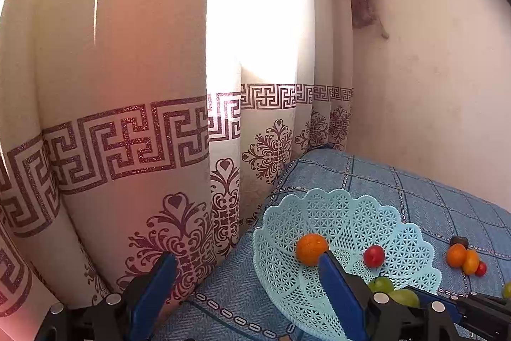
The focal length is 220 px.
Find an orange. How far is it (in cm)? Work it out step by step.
Pixel: (311, 245)
Edges: (300, 261), (320, 235)
Size in pixels = sqrt((320 - 300)^2 + (261 - 235)^2) = 33 px
Actual size ≈ 3.7 cm
Depth = focal length * actual size / size in pixels = 220 * 3.7 / 33 = 24.7 cm
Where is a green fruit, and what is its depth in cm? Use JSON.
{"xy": [404, 297], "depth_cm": 12.0}
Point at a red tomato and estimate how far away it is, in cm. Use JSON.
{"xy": [373, 256], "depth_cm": 22.4}
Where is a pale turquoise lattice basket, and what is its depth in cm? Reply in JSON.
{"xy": [353, 224], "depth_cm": 27.3}
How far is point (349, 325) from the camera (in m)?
0.070
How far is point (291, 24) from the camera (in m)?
0.330
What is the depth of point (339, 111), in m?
0.712
